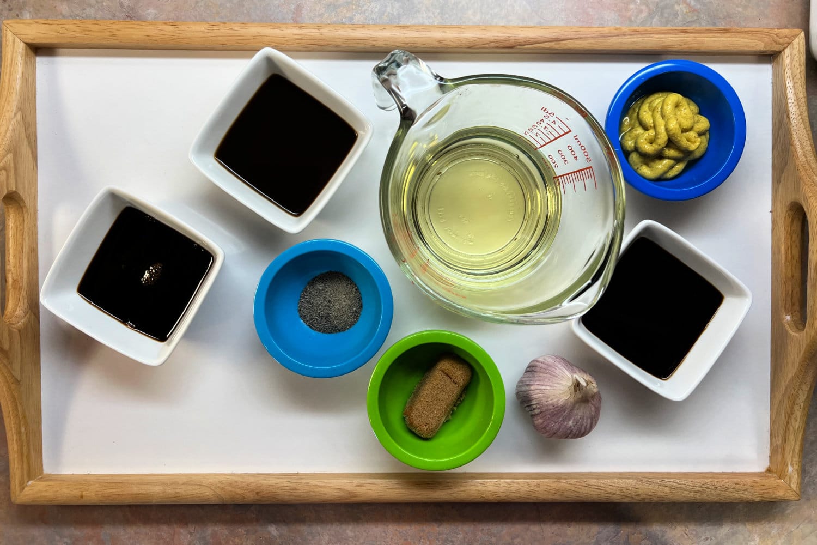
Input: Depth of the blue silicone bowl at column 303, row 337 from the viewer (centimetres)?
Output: 39.4 centimetres.
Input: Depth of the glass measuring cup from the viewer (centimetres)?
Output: 37.1 centimetres.
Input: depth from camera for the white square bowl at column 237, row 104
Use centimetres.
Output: 37.6 centimetres.
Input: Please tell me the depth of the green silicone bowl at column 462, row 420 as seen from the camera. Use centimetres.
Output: 39.3 centimetres.
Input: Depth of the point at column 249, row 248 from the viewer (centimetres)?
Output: 40.2 centimetres.
